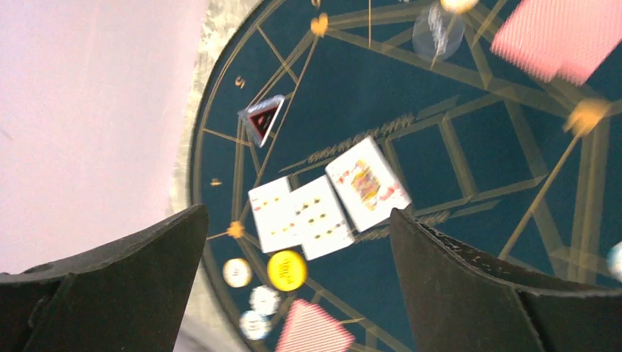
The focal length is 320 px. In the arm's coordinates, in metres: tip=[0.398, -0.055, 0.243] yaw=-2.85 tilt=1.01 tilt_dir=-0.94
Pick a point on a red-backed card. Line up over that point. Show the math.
Red-backed card: pixel (312, 331)
Going straight down, the gripper lands at: (401, 201)
Gap right in the picture ≈ -0.112 m
Gap up in the picture ≈ -0.167 m
Picture right, in the arm's axes = (cos(yaw), sin(yaw)) = (cos(-2.85), sin(-2.85)) = (-0.958, -0.287)
Picture up, in the arm's axes = (-sin(yaw), cos(yaw)) = (0.287, -0.958)
Move = gap right · picture right + gap up · picture up = -0.112 · (-0.958, -0.287) + (-0.167) · (0.287, -0.958) = (0.059, 0.192) m
Goal = tip + move = (0.398, -0.055) + (0.059, 0.192) = (0.457, 0.137) m
Length of the move = √(0.059² + 0.192²) = 0.201 m
Lined up to begin with (within 0.02 m)? 0.201 ≥ 0.02, so no
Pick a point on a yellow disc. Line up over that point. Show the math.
Yellow disc: pixel (287, 270)
Going straight down, the gripper lands at: (401, 201)
Gap right in the picture ≈ -0.146 m
Gap up in the picture ≈ -0.092 m
Picture right, in the arm's axes = (cos(yaw), sin(yaw)) = (cos(-2.85), sin(-2.85)) = (-0.958, -0.287)
Picture up, in the arm's axes = (-sin(yaw), cos(yaw)) = (0.287, -0.958)
Move = gap right · picture right + gap up · picture up = -0.146 · (-0.958, -0.287) + (-0.092) · (0.287, -0.958) = (0.113, 0.130) m
Goal = tip + move = (0.398, -0.055) + (0.113, 0.130) = (0.511, 0.075) m
Length of the move = √(0.113² + 0.130²) = 0.172 m
Lined up to begin with (within 0.02 m)? 0.172 ≥ 0.02, so no
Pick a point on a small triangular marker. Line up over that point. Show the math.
Small triangular marker: pixel (262, 117)
Going straight down, the gripper lands at: (401, 201)
Gap right in the picture ≈ -0.166 m
Gap up in the picture ≈ 0.103 m
Picture right, in the arm's axes = (cos(yaw), sin(yaw)) = (cos(-2.85), sin(-2.85)) = (-0.958, -0.287)
Picture up, in the arm's axes = (-sin(yaw), cos(yaw)) = (0.287, -0.958)
Move = gap right · picture right + gap up · picture up = -0.166 · (-0.958, -0.287) + 0.103 · (0.287, -0.958) = (0.189, -0.051) m
Goal = tip + move = (0.398, -0.055) + (0.189, -0.051) = (0.587, -0.106) m
Length of the move = √(0.189² + (-0.051)²) = 0.196 m
Lined up to begin with (within 0.02 m)? 0.196 ≥ 0.02, so no
